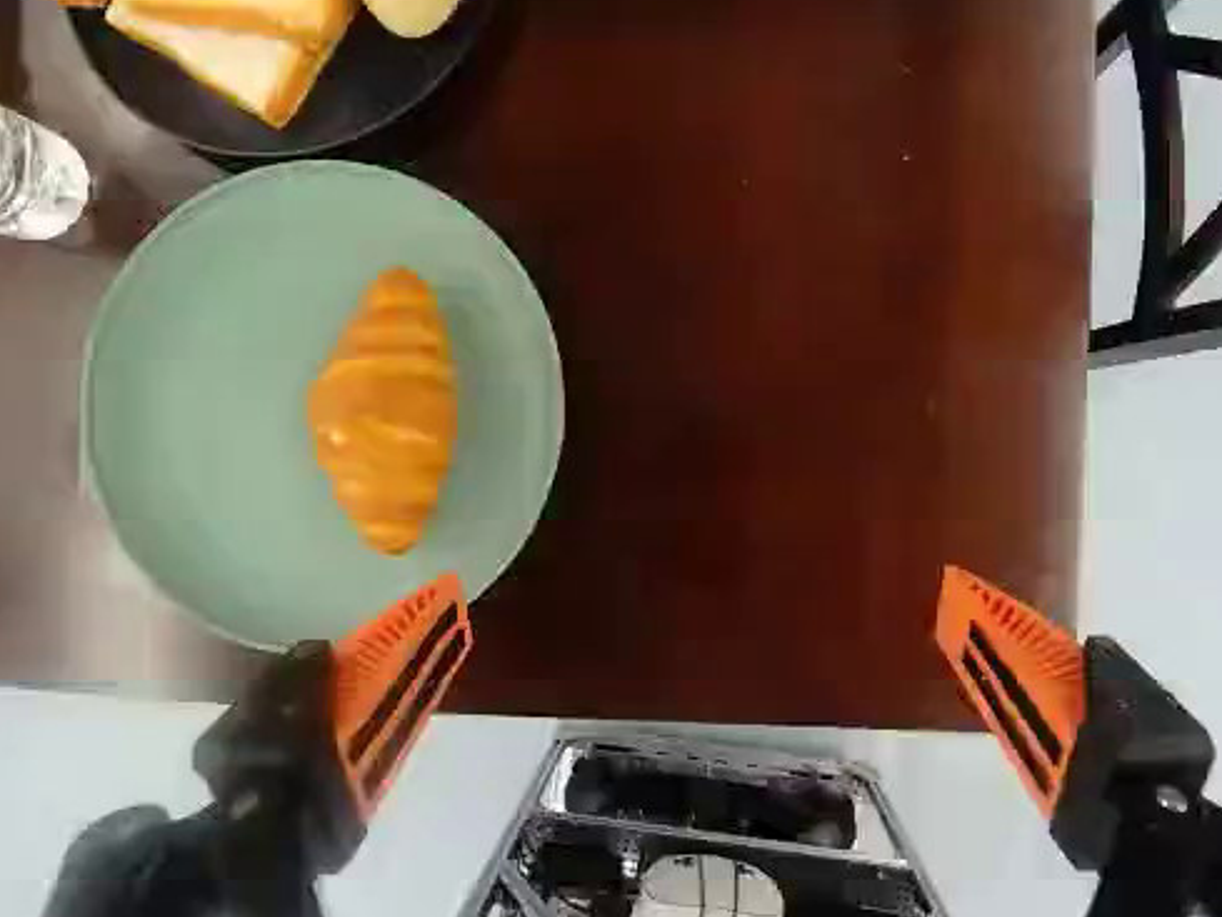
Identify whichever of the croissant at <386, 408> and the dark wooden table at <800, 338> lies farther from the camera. dark wooden table
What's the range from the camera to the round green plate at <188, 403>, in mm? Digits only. 311
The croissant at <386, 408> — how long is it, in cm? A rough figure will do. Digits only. 14
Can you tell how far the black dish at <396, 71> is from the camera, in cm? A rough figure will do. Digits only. 31
